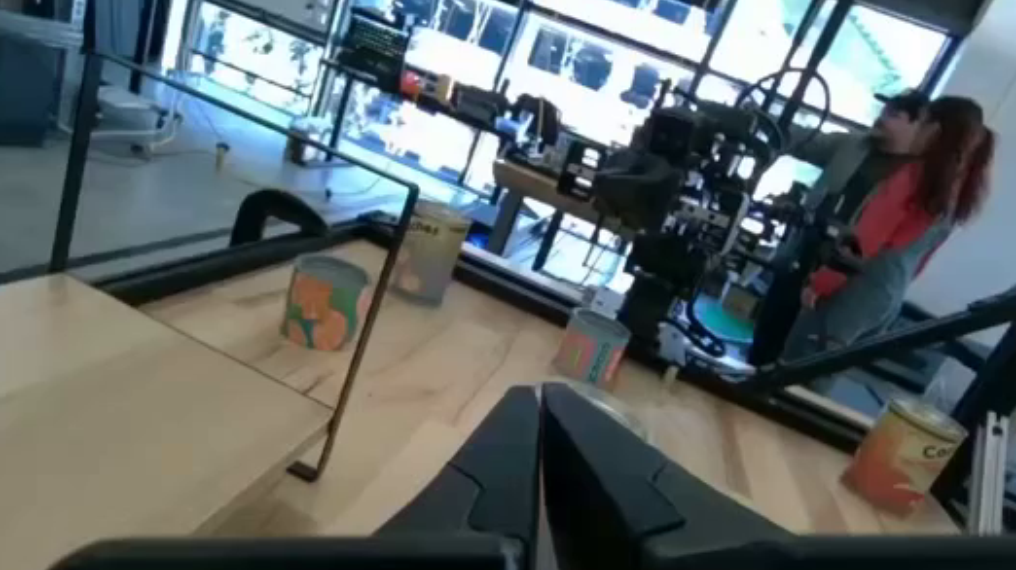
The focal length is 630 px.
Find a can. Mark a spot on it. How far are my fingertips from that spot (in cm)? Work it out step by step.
Where the fingertips would meet: at (537, 413), depth ≈ 11.0 cm
Can: at (915, 438), depth ≈ 57.4 cm
Ahead = object depth − fingertip depth = 57.4 − 11.0 = 46.4 cm
Right of the fingertips ≈ 39.2 cm
Down from the fingertips ≈ 10.6 cm
Total distance = √(ahead² + right² + down²) = √(46.4² + 39.2² + 10.6²) = 61.7 cm
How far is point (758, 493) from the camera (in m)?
0.541
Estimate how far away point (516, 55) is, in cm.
383.5
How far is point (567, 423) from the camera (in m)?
0.088
